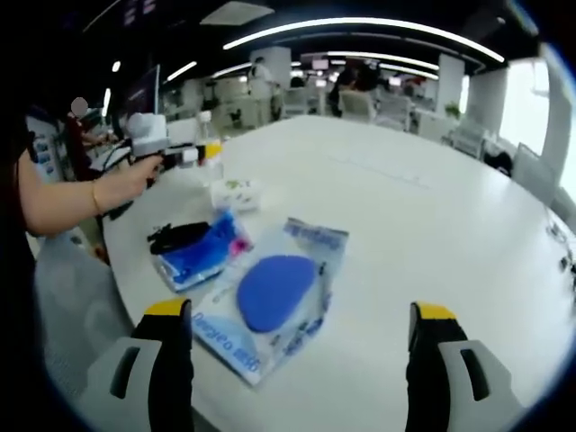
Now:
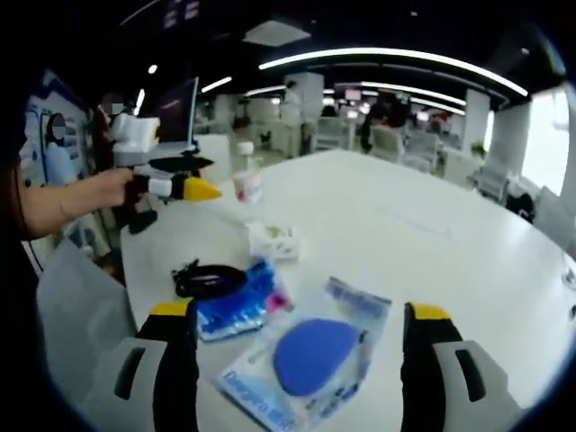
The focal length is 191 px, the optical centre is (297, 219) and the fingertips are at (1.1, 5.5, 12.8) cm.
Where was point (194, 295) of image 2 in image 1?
[164, 250]
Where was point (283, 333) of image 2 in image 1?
[244, 272]
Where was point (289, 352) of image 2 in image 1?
[251, 290]
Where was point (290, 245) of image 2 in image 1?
[249, 194]
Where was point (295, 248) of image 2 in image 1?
[255, 198]
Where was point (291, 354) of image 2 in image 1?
[253, 291]
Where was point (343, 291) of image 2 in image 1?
[300, 228]
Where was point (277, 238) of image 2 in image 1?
[235, 189]
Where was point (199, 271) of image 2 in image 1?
[170, 232]
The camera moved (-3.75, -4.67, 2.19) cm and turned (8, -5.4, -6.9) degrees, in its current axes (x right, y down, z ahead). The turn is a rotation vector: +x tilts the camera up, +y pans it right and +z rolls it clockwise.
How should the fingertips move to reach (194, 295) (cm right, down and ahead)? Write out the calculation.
Match in image 1: (164, 250)
Lens distortion: too large to triangulate
Depth by eye: about 20.6 cm
Right of the camera: about -13.3 cm
Down from the camera: about 9.8 cm
Offset = (right, down, depth) - fingertips = (-13.3, 9.8, 20.6) - (1.1, 5.5, 12.8) = (-14.4, 4.3, 7.8) cm
Between the fingers? no
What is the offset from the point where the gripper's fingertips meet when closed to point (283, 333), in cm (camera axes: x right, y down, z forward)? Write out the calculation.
Match in image 1: (244, 272)
Lens distortion: too large to triangulate
Depth by eye: about 20.0 cm
Right of the camera: about -1.8 cm
Down from the camera: about 13.7 cm
Offset = (right, down, depth) - fingertips = (-1.8, 13.7, 20.0) - (1.1, 5.5, 12.8) = (-2.9, 8.2, 7.2) cm
Between the fingers? no
